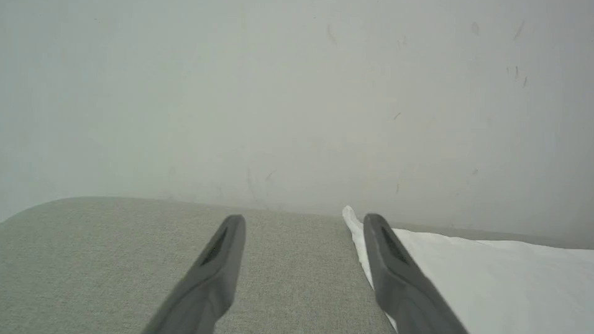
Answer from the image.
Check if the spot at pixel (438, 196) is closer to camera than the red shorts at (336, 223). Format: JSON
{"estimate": null}

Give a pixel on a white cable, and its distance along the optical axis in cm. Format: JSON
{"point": null, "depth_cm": null}

In the actual world, the pale wall at (317, 75) is how far from the spot at pixel (593, 203) in cm? Format: JSON
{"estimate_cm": 54.7}

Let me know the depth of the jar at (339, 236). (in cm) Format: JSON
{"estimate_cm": null}

